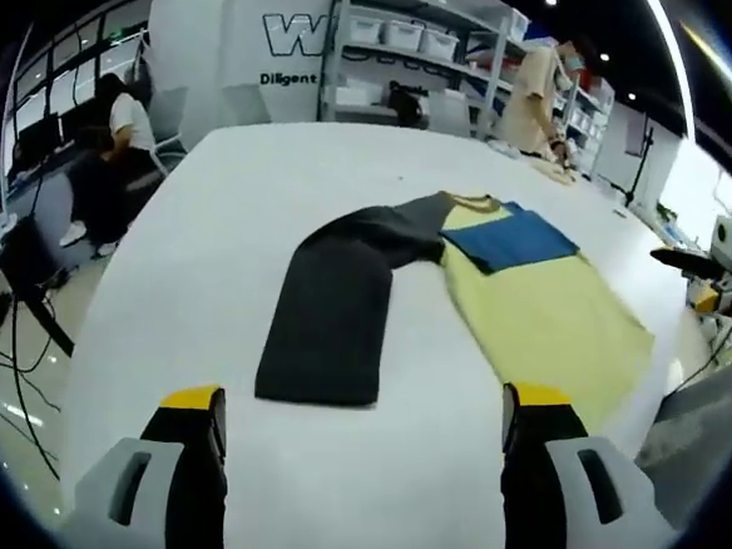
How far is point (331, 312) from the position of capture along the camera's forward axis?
228 mm

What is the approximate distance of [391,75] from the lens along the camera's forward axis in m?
2.134

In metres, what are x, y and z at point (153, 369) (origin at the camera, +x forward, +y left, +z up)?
(0.155, 0.173, -0.078)

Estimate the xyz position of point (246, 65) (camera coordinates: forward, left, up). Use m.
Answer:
(1.625, 1.059, 1.836)

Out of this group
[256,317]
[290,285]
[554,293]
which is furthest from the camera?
[554,293]

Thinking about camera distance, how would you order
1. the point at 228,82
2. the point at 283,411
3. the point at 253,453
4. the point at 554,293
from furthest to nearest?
the point at 228,82 → the point at 554,293 → the point at 283,411 → the point at 253,453

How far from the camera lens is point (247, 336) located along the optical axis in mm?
199

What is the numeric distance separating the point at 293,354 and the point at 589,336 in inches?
13.39

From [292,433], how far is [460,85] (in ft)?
10.843

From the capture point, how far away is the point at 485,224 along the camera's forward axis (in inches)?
15.40

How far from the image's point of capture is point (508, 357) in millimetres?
212

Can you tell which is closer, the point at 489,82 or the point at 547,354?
the point at 547,354

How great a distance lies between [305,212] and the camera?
1.161 ft

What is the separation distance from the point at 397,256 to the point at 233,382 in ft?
0.686

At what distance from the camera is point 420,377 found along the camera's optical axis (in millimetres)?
194

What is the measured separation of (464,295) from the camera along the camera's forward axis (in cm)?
26.6

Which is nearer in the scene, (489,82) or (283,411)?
(283,411)

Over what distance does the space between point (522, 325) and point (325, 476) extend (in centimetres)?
23.3

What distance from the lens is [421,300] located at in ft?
0.846

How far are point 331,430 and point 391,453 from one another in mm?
43

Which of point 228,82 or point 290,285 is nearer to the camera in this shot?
point 290,285

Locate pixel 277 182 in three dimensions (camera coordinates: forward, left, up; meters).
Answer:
(0.424, 0.153, 0.159)

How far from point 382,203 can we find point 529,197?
45.5 centimetres
